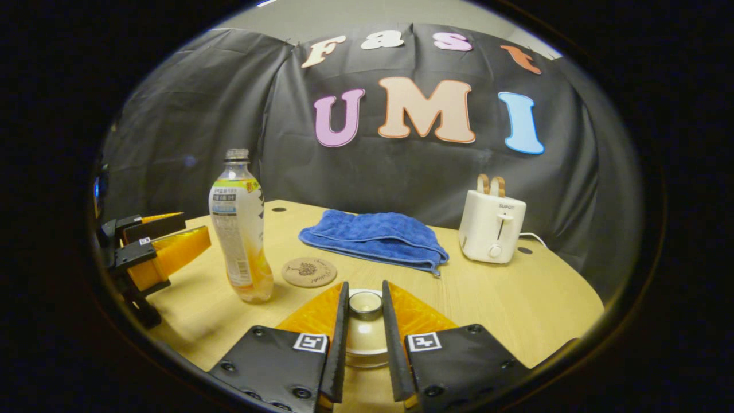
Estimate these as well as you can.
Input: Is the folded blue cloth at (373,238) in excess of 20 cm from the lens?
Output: yes
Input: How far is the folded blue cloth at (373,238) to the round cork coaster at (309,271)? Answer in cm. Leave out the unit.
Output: 16.2
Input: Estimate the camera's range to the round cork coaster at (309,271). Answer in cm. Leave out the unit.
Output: 27.9
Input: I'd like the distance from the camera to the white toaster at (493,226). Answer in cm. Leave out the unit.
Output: 32.5
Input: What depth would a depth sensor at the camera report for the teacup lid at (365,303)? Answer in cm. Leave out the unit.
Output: 10.7
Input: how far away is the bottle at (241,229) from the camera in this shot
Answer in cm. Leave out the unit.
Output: 14.2
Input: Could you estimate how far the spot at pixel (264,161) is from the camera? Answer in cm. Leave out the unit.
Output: 90.2
